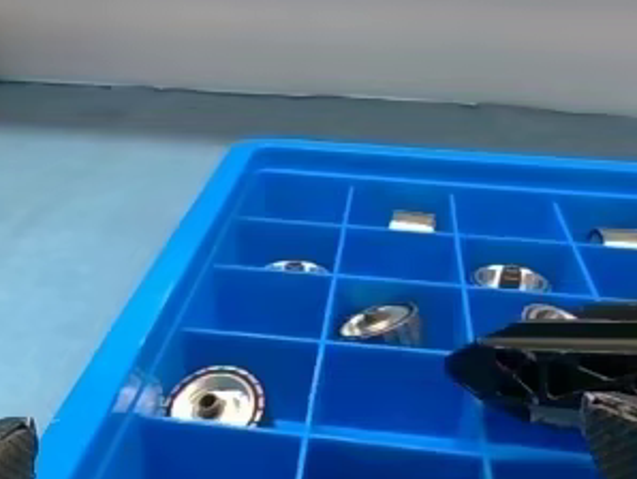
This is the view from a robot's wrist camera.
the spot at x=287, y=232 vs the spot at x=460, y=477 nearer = the spot at x=460, y=477
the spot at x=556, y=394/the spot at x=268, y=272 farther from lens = the spot at x=268, y=272
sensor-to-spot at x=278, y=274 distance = 0.336 m
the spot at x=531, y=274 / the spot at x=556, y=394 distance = 0.143 m
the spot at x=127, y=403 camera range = 0.228 m
